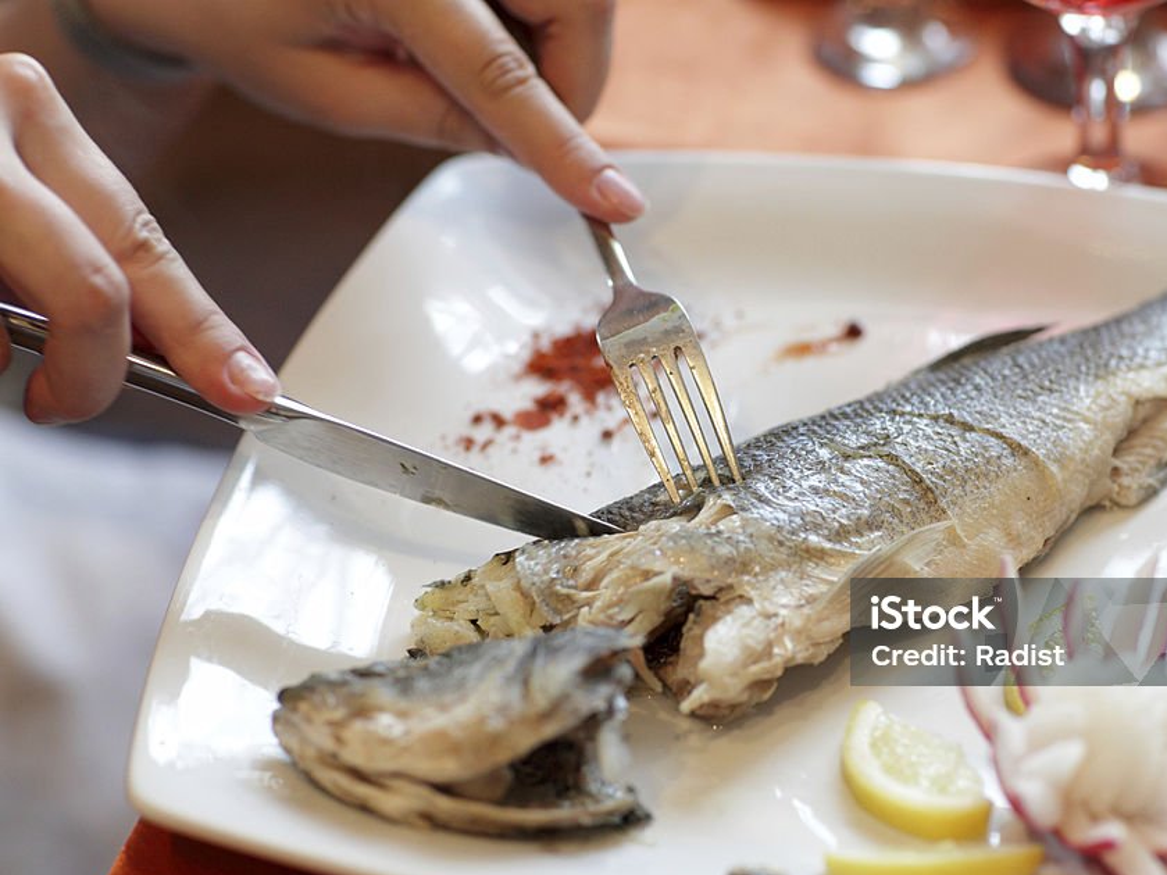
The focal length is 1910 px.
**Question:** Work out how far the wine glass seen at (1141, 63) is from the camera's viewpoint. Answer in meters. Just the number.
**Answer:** 0.695

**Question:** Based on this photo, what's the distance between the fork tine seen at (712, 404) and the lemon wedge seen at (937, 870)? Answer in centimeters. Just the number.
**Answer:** 14.3

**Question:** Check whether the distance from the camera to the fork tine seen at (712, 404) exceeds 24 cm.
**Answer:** yes

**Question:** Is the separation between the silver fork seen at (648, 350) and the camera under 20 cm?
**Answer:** no

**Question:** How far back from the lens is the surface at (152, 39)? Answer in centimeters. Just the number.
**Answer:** 58.8

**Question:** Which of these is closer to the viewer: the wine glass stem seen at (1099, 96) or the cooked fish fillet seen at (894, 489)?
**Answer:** cooked fish fillet

